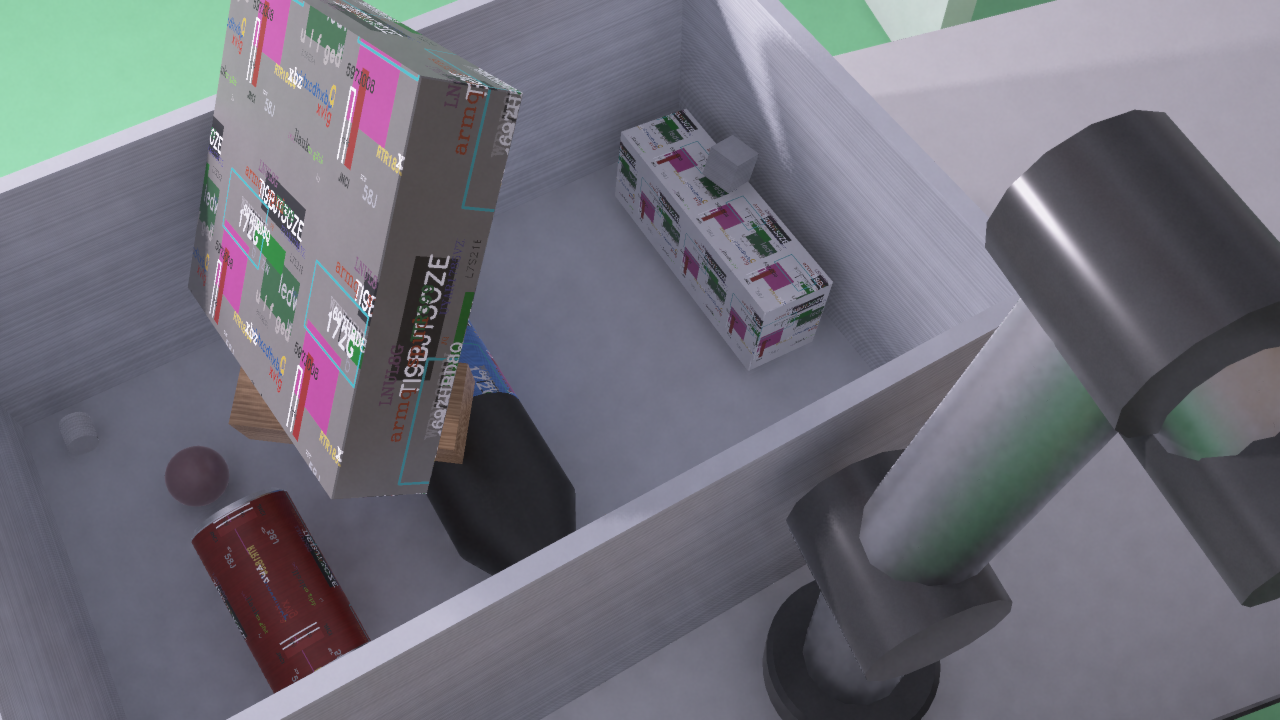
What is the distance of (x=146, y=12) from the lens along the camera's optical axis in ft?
8.032

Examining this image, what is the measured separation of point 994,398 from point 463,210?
25.6 centimetres

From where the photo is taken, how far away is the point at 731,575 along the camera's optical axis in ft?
2.467

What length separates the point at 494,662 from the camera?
0.643m

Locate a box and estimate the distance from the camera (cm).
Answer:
[348, 228], 57.8 cm

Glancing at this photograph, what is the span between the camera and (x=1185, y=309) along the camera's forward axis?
15.75 inches

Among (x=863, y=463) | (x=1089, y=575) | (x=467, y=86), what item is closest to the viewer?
(x=467, y=86)

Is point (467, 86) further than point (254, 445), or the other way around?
point (254, 445)

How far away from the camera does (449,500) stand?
770mm

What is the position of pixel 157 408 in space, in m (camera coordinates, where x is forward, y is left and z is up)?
(0.889, 0.363, -0.036)

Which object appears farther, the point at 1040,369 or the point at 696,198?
the point at 696,198

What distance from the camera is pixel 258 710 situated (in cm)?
55.1

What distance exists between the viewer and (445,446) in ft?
2.384

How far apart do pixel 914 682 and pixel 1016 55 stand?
0.623 m

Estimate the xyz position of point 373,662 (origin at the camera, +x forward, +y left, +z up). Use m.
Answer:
(0.563, 0.127, -0.144)

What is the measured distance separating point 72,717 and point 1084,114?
3.004 feet

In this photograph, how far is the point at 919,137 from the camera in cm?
103.9

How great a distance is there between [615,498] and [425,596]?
0.489 ft
